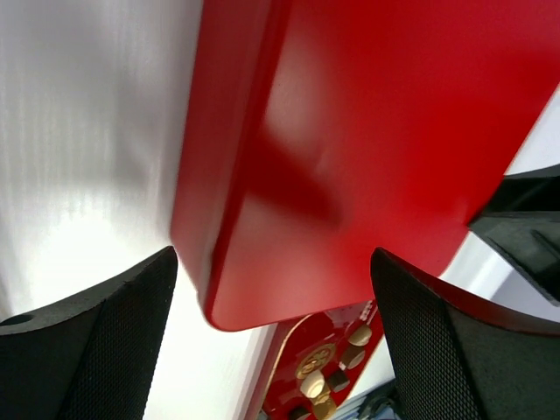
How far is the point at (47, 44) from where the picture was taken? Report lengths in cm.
About 11.7 centimeters
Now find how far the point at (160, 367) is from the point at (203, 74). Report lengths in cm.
About 20.6 centimeters
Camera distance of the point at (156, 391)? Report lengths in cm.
About 25.5 centimeters
